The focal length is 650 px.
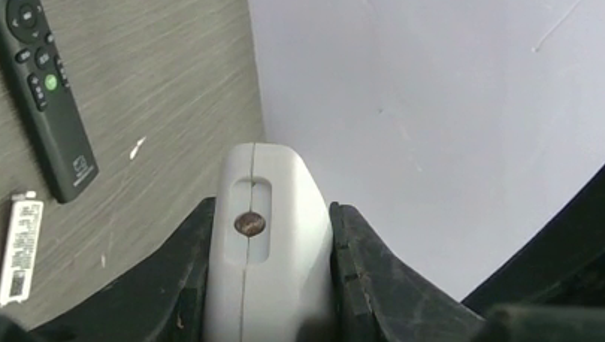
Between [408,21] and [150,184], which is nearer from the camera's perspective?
[150,184]

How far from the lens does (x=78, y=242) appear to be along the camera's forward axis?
41.4 cm

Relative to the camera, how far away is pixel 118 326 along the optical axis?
0.247 ft

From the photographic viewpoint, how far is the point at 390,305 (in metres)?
0.08

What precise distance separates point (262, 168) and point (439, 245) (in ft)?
2.37

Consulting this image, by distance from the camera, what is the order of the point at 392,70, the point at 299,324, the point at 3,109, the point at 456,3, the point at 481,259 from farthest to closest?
the point at 481,259, the point at 392,70, the point at 456,3, the point at 3,109, the point at 299,324

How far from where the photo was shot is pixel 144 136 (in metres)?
0.49

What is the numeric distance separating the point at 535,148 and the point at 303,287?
686 millimetres

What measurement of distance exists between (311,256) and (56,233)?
326mm

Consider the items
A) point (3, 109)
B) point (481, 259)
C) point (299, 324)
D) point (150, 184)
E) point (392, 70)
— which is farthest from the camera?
point (481, 259)

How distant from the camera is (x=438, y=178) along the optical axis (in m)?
0.77

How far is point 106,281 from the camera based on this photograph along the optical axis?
446 mm

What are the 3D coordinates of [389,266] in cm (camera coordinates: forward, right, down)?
(10.0, 1.3, 1.4)

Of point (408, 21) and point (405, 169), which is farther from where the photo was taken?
point (405, 169)

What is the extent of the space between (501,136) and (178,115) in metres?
0.38

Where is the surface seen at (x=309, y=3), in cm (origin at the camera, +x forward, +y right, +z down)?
(72.0, 0.8, -18.9)

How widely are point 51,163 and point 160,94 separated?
0.16m

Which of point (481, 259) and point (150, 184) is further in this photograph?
point (481, 259)

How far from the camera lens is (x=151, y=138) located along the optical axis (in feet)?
1.65

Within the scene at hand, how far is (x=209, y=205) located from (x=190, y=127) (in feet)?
1.47

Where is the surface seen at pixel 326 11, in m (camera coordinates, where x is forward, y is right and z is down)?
(0.719, 0.027, -0.180)

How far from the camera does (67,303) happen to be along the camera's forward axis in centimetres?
40.5

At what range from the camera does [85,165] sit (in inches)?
15.61
